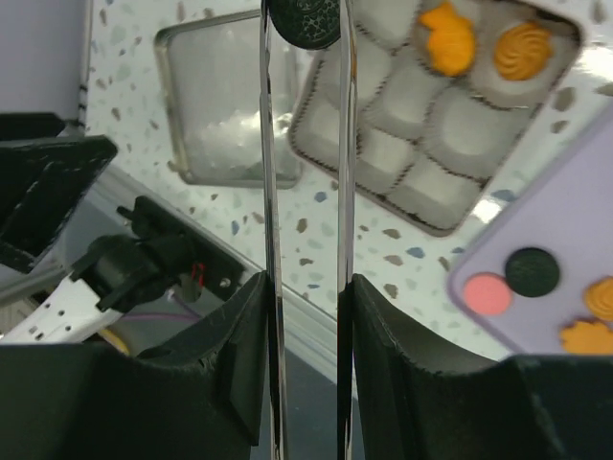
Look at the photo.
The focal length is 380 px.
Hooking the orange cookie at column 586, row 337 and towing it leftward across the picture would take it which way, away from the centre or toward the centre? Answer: toward the centre
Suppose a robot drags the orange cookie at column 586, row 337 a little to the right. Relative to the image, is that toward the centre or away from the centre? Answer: away from the centre
